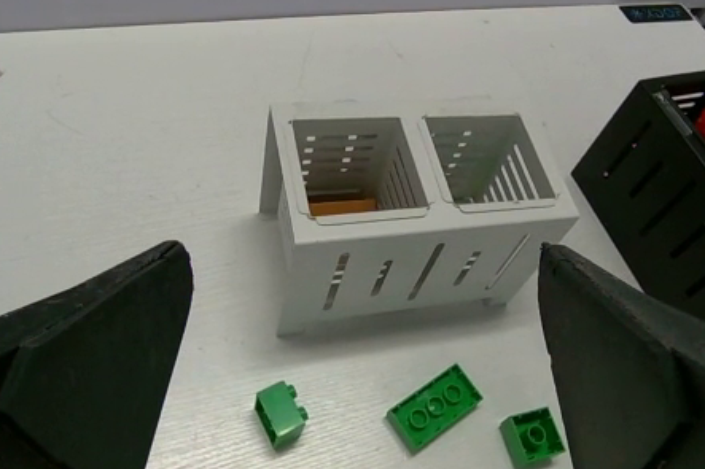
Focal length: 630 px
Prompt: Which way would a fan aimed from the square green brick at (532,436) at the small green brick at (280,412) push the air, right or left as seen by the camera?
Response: Left

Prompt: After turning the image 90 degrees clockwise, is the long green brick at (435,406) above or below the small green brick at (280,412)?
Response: Below

